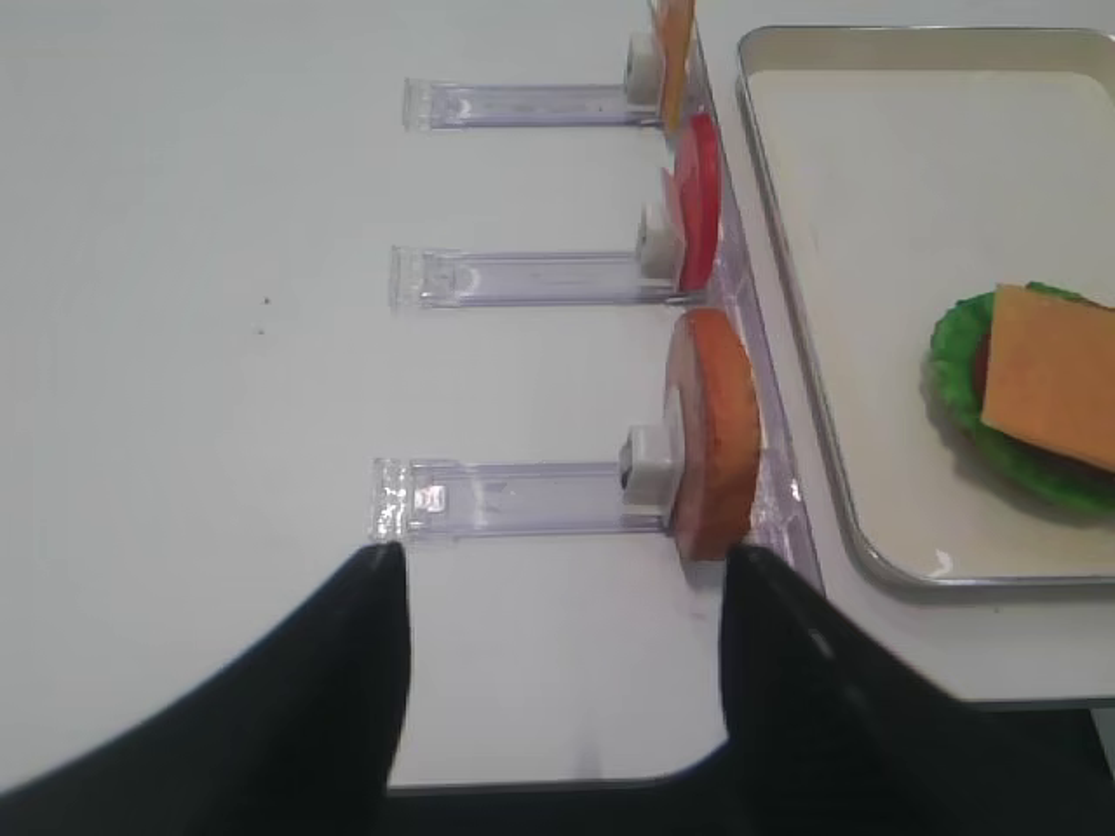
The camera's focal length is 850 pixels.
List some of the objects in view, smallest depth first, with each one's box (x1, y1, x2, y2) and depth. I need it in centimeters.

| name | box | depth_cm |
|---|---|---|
| orange toy cheese slice | [981, 286, 1115, 472] | 35.9 |
| green toy lettuce | [929, 282, 1115, 514] | 39.9 |
| white metal tray | [739, 28, 1115, 585] | 49.6 |

